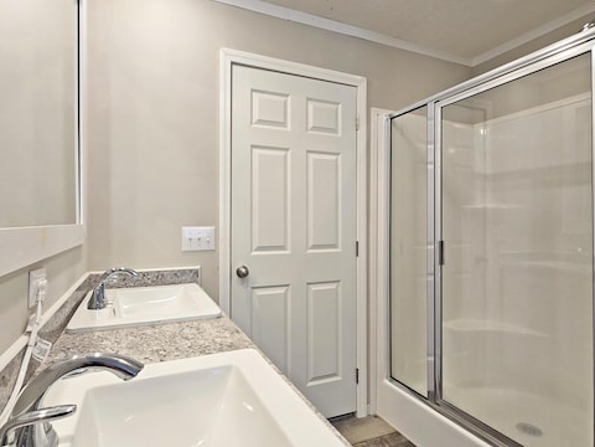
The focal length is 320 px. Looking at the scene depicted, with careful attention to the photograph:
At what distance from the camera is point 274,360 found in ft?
5.90

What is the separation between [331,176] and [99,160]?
1245 millimetres

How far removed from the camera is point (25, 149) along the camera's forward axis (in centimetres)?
60

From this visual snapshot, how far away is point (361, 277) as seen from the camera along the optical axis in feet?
6.64

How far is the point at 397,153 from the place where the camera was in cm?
209

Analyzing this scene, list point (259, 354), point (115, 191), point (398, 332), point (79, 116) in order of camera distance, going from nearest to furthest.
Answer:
1. point (259, 354)
2. point (79, 116)
3. point (115, 191)
4. point (398, 332)

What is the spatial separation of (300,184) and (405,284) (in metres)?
0.93

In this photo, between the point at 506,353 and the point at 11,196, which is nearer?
the point at 11,196

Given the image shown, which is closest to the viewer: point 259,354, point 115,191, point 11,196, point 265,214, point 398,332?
point 11,196

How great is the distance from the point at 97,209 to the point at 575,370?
2.47 m

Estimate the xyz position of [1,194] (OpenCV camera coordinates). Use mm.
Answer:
(-491, -48, 490)

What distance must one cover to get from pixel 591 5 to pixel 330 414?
8.90 feet

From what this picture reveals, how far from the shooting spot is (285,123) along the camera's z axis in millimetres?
1811

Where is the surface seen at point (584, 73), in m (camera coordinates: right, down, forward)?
(1.15, -0.61, 1.39)

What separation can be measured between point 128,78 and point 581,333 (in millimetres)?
2566

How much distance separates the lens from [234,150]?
169cm

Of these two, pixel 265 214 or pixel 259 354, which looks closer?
pixel 259 354

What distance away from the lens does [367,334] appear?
207 centimetres

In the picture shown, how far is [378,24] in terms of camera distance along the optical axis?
6.48ft

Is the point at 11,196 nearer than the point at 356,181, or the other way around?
the point at 11,196

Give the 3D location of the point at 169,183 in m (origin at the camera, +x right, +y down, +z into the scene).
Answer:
(-0.66, -0.20, 1.57)

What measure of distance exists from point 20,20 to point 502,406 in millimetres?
2512

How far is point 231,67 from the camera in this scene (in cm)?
169
